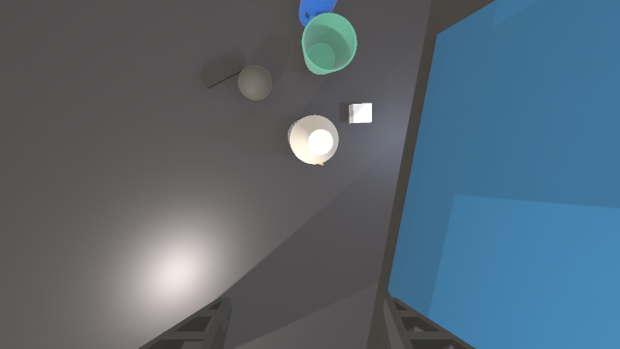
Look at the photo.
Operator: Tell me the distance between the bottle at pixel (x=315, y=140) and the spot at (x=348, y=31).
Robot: about 0.206 metres
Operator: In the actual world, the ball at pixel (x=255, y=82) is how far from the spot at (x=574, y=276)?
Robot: about 0.659 metres
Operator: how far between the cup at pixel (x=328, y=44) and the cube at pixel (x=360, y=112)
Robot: about 0.133 metres
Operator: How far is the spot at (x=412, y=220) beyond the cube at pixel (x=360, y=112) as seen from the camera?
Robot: about 0.640 metres
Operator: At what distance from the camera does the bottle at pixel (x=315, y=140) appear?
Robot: about 0.342 metres
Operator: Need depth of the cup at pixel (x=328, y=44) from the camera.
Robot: about 0.513 metres
